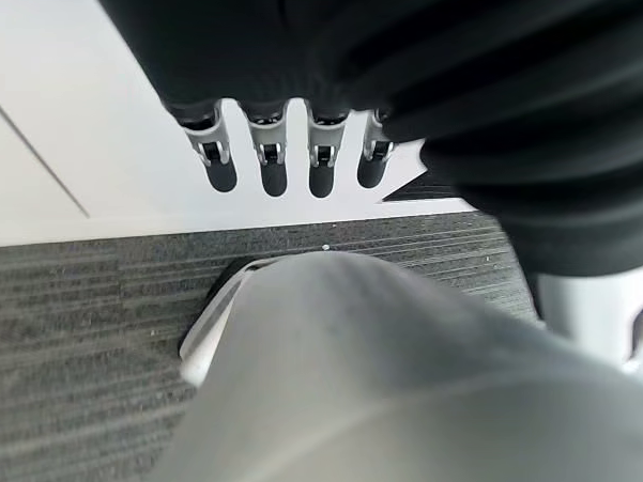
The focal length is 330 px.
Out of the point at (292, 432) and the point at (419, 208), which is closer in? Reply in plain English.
Closer: the point at (292, 432)

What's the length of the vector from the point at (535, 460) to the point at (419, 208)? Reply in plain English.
roughly 604 mm

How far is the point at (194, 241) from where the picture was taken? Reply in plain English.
Roughly 542 mm from the viewpoint.

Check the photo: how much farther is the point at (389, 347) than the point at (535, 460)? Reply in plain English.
About 42 mm further away.

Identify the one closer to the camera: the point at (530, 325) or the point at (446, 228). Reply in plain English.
The point at (530, 325), by the look of it.

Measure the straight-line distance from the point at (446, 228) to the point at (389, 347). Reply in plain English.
Approximately 687 mm.

